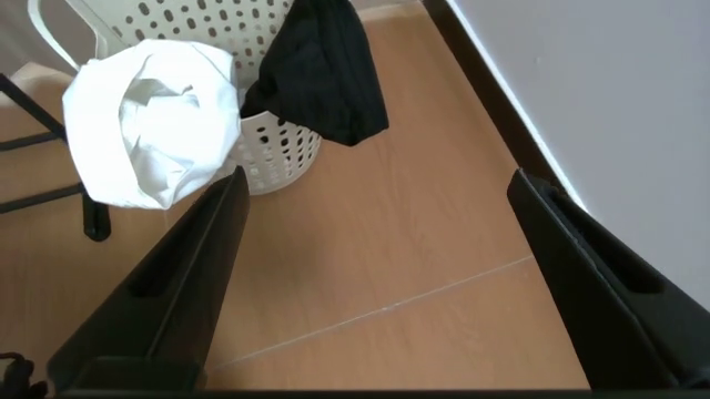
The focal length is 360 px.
Input: Distance of the spot at pixel 334,334 from the lens? Reply in plain English.
Output: From where the picture was taken, the spot at pixel 334,334 is about 70.6 centimeters away.
Input: Distance of the spot at pixel 455,376 from the lens? Reply in plain English.
Output: From where the picture was taken, the spot at pixel 455,376 is about 68.6 centimeters away.
Input: Distance of the spot at pixel 51,80 from the lens? Reply in plain English.
Output: From where the picture was taken, the spot at pixel 51,80 is about 91.6 centimeters away.
Input: Distance of the spot at pixel 653,172 from the lens? Reply in plain English.
Output: From where the picture was taken, the spot at pixel 653,172 is about 59.2 centimeters away.
Input: Distance of the spot at pixel 84,298 from the lens? Reply in plain English.
Output: From where the picture was taken, the spot at pixel 84,298 is about 71.2 centimeters away.
Input: Distance of the spot at pixel 331,180 from the lens? Reply in plain English.
Output: From where the picture was taken, the spot at pixel 331,180 is about 84.6 centimeters away.
